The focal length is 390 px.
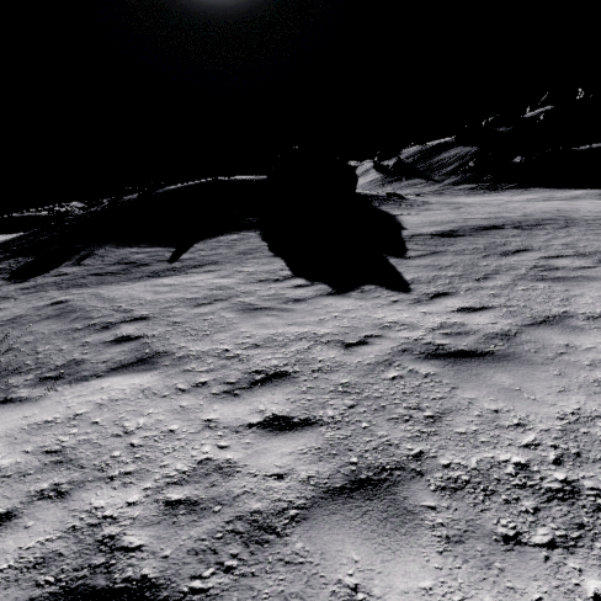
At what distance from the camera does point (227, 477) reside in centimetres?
311

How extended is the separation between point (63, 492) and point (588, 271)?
8989mm

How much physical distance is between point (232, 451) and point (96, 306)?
6.93m

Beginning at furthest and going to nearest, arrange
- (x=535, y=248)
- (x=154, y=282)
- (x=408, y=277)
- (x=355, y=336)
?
(x=154, y=282) → (x=535, y=248) → (x=408, y=277) → (x=355, y=336)

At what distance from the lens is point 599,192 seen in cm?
3797

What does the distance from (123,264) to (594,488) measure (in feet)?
49.3

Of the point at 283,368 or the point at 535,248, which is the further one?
the point at 535,248

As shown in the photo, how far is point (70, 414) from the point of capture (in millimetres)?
4333

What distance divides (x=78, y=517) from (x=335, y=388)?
2594mm

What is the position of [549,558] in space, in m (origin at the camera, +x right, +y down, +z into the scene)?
(1.46, 1.52, 2.14)

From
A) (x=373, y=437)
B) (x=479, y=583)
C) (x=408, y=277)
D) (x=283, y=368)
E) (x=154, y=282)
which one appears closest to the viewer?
(x=479, y=583)

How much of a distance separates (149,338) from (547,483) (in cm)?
589

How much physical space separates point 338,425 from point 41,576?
2.40 m

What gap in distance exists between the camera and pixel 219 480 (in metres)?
3.07

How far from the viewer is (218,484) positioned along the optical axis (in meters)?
3.03

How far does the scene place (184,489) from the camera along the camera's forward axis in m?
3.01

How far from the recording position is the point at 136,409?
14.2ft

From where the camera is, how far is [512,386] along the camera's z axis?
397 cm

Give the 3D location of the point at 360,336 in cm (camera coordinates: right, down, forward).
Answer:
(89, 56, 577)

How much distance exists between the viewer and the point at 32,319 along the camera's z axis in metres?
8.81

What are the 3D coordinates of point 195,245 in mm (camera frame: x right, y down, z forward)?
(-4239, -2155, 16448)

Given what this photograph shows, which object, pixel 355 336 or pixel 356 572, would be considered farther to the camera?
pixel 355 336
